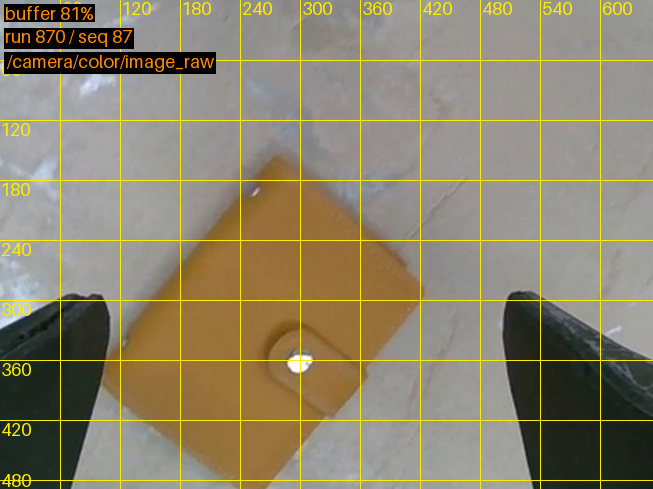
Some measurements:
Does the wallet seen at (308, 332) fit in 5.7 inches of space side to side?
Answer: Yes.
